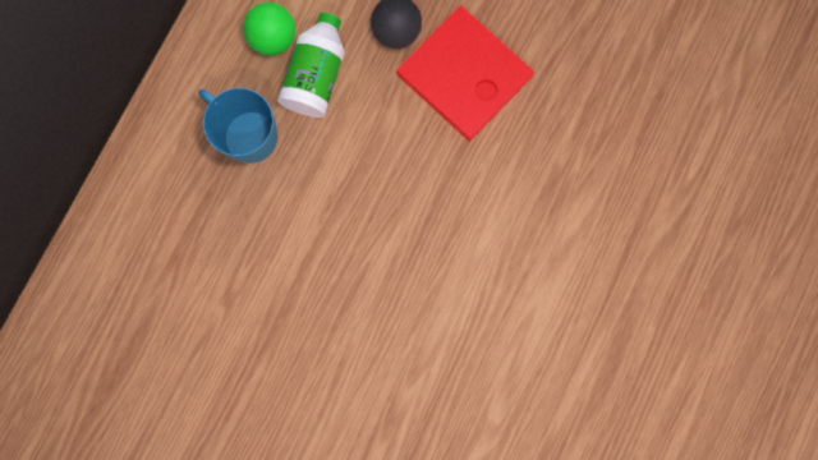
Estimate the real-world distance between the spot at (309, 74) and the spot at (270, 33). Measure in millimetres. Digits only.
73
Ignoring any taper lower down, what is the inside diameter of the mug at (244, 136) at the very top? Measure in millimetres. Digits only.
82
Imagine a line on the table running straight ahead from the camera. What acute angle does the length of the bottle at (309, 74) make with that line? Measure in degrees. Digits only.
21
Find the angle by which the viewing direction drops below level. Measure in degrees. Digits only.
82
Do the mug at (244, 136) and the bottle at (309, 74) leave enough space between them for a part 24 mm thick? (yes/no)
No
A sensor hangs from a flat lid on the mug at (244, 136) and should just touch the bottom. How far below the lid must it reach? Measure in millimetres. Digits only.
75
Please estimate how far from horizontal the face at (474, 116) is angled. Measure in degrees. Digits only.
0
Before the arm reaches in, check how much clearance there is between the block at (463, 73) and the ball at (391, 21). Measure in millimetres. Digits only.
9
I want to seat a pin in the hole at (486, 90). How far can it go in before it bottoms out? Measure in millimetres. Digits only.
12
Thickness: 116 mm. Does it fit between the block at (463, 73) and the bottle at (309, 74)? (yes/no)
No
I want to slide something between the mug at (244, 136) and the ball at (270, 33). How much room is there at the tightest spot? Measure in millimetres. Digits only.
64
